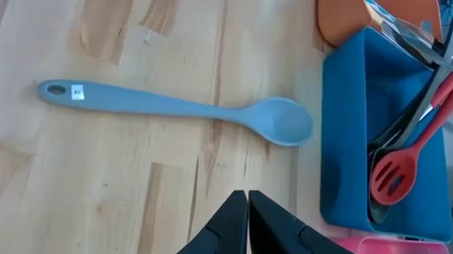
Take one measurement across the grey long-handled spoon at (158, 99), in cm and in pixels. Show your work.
Actual span: about 26.5 cm
Edge pixels: (53, 80), (312, 127)
Span in the image = sqrt((312 - 53)^2 + (127 - 80)^2) = 263 px
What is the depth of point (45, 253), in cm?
20.4
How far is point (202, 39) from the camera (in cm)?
30.6
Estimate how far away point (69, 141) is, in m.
0.224
